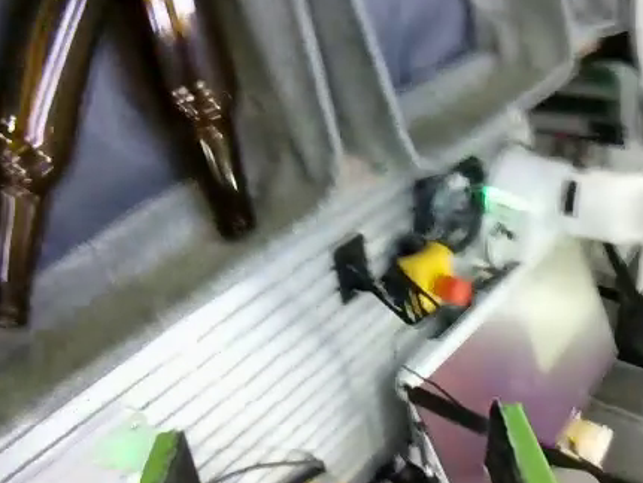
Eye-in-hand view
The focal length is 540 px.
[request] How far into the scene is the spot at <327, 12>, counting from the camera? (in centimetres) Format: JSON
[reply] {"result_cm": 31.6}
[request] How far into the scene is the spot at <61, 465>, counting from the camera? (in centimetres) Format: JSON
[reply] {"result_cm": 45.5}
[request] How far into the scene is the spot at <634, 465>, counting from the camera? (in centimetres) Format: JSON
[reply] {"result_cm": 244.0}
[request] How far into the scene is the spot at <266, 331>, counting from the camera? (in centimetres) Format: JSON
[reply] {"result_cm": 62.0}
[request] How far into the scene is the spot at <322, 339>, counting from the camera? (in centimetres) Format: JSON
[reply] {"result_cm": 68.7}
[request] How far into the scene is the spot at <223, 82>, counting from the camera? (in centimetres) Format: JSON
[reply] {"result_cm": 30.1}
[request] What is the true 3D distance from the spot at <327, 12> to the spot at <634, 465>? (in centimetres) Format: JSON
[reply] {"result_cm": 304.7}
